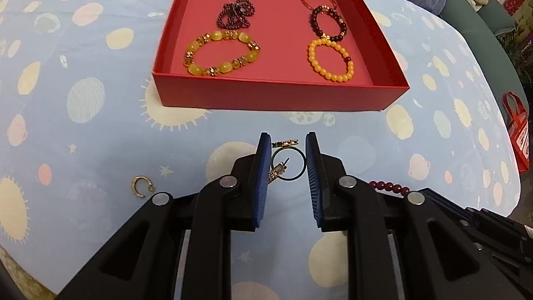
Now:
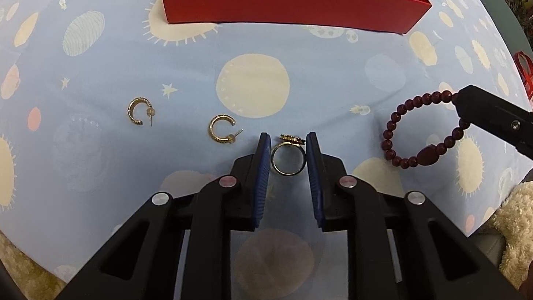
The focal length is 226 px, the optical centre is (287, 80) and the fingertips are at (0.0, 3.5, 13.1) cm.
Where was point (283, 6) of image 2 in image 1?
[266, 100]
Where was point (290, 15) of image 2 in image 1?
[273, 105]
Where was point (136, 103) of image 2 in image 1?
[138, 179]
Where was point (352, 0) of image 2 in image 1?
[331, 94]
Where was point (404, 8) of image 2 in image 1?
[383, 93]
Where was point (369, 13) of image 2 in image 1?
[347, 100]
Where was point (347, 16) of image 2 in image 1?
[327, 103]
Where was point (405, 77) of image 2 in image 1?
[376, 156]
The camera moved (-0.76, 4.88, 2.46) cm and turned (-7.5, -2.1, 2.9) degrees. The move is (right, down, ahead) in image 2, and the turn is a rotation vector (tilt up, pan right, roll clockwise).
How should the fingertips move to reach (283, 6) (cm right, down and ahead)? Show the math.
Match in image 1: (266, 100)
Lens distortion: small
With the camera's turn undone = (266, 100) rotated by (7.5, 2.1, -2.9) degrees = (275, 71)
Shift in y = 71 - 6 = 65 px
Pixels from centre = 71 - 80 = -9 px
Depth = (focal length * move down - pixels from centre * move ahead) / shift = (226 * 4.88 - (-9) * 2.46) / 65 = (1102.88 - (-22.14)) / 65 = 1125.02 / 65 = 17.3 cm
Right of the camera: about -0.3 cm
Down from the camera: about -5.9 cm
From the fingertips = (right, down, depth) - fingertips = (-0.3, -5.9, 17.3) - (0.0, 3.5, 13.1) = (-0.3, -9.4, 4.2) cm
Between the fingers? no
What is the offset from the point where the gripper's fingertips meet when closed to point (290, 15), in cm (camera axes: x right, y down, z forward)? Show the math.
Match in image 1: (273, 105)
Lens distortion: small
With the camera's turn undone = (273, 105) rotated by (7.5, 2.1, -2.9) degrees = (282, 76)
Shift in y = 76 - 15 = 61 px
Pixels from centre = 76 - 80 = -4 px
Depth = (focal length * move down - pixels from centre * move ahead) / shift = (226 * 4.88 - (-4) * 2.46) / 61 = (1102.88 - (-9.84)) / 61 = 1112.72 / 61 = 18.2 cm
Right of the camera: about 0.2 cm
Down from the camera: about -5.4 cm
From the fingertips = (right, down, depth) - fingertips = (0.2, -5.4, 18.2) - (0.0, 3.5, 13.1) = (0.2, -8.9, 5.1) cm
Between the fingers? no
